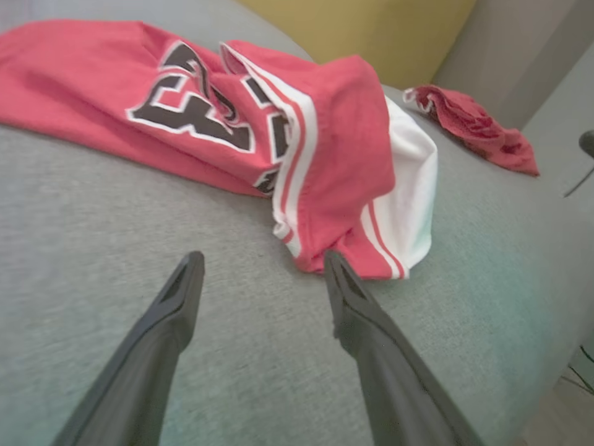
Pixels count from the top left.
- the surface at <126, 54> depth (from camera): 19.7 centimetres
- the surface at <389, 360> depth (from camera): 6.8 centimetres
- the surface at <487, 358> depth (from camera): 18.7 centimetres
- the surface at <81, 123> depth (from camera): 15.7 centimetres
- the surface at <33, 231> depth (from camera): 11.5 centimetres
